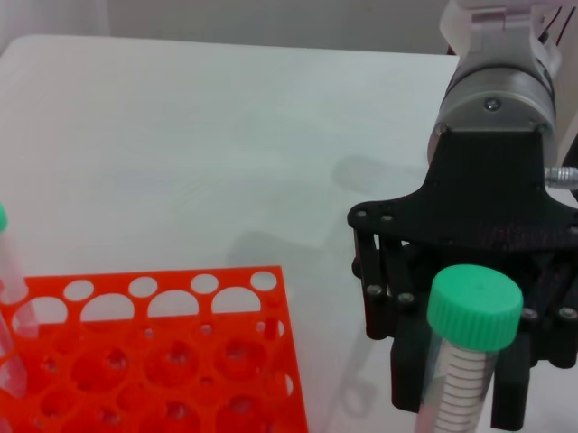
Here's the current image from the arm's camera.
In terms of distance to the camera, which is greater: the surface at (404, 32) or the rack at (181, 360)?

I'd go with the surface at (404, 32).

